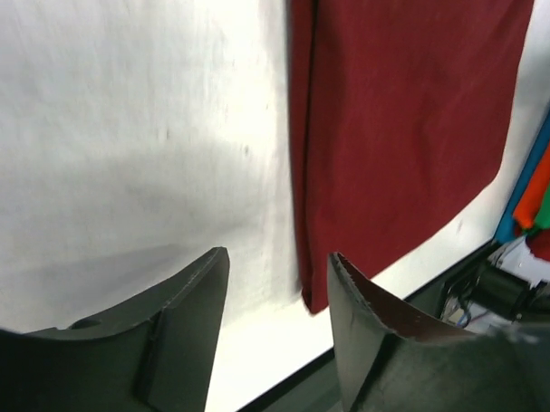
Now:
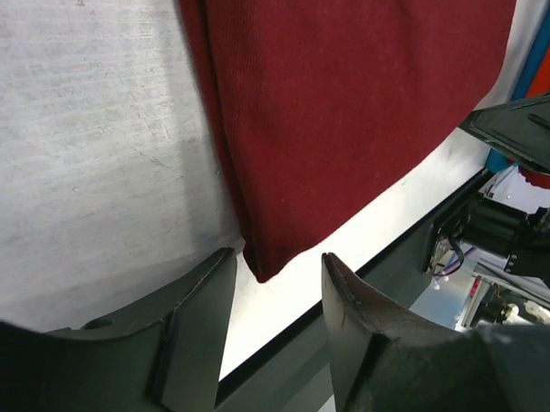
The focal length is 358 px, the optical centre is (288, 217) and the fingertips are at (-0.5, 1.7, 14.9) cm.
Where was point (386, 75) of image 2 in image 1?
[408, 181]
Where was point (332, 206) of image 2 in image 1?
[363, 267]
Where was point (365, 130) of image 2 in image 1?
[391, 216]
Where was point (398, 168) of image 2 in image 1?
[413, 242]
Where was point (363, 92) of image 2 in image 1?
[390, 194]
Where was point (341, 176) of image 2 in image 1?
[371, 247]
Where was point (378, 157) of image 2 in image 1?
[398, 234]
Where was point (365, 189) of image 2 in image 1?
[389, 254]
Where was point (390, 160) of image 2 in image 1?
[407, 236]
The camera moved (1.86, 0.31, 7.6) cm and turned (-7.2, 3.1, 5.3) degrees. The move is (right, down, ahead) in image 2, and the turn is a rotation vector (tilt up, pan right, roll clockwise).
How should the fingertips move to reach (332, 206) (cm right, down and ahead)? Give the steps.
Same point in image 1: (363, 267)
Lens distortion: small, but the parallax is too slight for a reliable depth
Estimated depth ≈ 17.4 cm
Right of the camera = (x - centre x) · depth / focal length = (332 - 288) · 17.4 / 358 = 2.1 cm
Down from the camera = (y - centre y) · depth / focal length = (206 - 217) · 17.4 / 358 = -0.5 cm
Offset = (right, down, depth) - fingertips = (2.1, -0.5, 17.4) - (-0.5, 1.7, 14.9) = (2.6, -2.2, 2.5) cm
If I closed now, would that point be between the fingertips? no
